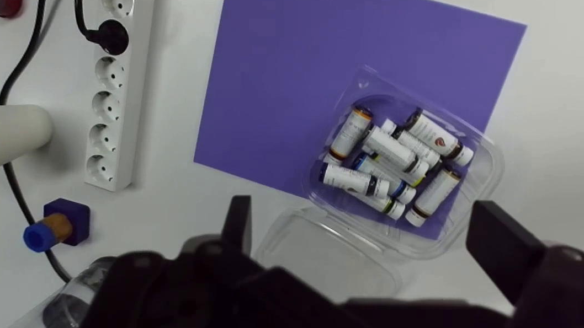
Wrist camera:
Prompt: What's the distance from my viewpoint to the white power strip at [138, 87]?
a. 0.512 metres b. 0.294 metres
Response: a

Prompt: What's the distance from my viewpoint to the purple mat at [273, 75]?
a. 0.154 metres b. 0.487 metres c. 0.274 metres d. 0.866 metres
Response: b

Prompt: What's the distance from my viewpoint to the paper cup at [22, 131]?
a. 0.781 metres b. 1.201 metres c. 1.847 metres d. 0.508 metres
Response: d

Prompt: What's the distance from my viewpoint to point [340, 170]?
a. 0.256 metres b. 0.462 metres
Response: b

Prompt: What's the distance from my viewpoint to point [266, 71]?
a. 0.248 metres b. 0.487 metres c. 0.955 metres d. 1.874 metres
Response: b

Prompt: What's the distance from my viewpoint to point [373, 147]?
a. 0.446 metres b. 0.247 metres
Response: a

